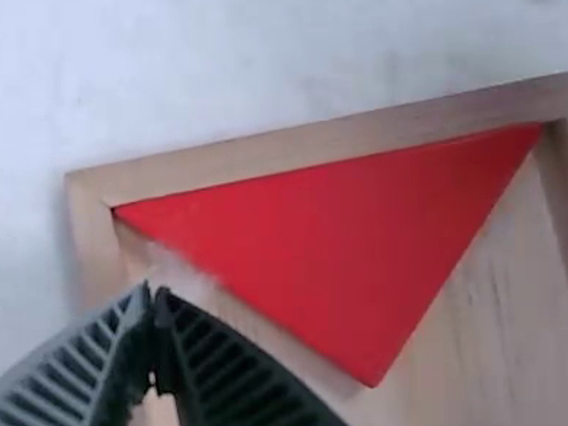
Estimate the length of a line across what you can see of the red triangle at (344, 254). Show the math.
True span ≈ 5.0 cm
Edge pixels: (326, 163), (371, 386)
Span in the image = sqrt((371 - 326)^2 + (386 - 163)^2) = 227 px
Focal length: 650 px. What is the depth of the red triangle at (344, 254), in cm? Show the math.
Distance = focal length * true span / span in the image = 650 * 5.0 / 227 = 14.3 cm
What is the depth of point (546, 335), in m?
0.147
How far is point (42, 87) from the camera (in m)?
0.161
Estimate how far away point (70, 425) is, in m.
0.092
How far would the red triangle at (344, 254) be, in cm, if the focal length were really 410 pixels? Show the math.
Distance = focal length * true span / span in the image = 410 * 5.0 / 227 = 9.0 cm
